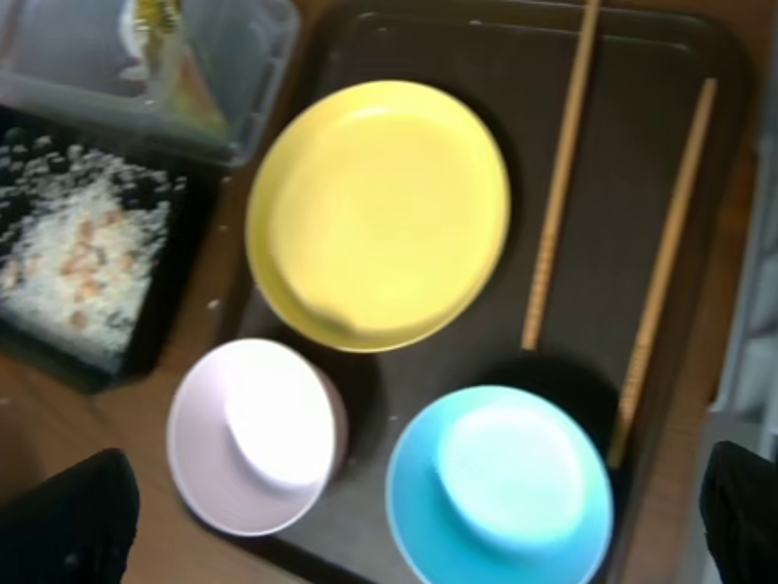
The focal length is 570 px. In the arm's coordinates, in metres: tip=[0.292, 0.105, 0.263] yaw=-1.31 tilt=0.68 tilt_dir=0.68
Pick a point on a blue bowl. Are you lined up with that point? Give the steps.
Blue bowl: at (480, 572)
Spot straight below the gripper: (543, 424)
Error right in the picture ≈ -0.037 m
Error up in the picture ≈ -0.083 m
Picture right, in the arm's axes = (cos(yaw), sin(yaw)) = (cos(-1.31), sin(-1.31)) = (0.258, -0.966)
Picture up, in the arm's axes = (-sin(yaw), cos(yaw)) = (0.966, 0.258)
Move = error right × picture right + error up × picture up = -0.037 × (0.258, -0.966) + (-0.083) × (0.966, 0.258) = (-0.090, 0.014) m
Target = tip + move = (0.292, 0.105) + (-0.090, 0.014) = (0.202, 0.119) m
Distance to move = √((-0.090)² + 0.014²) = 0.091 m
Lined up (within 0.02 m)? 0.091 ≥ 0.02, so no
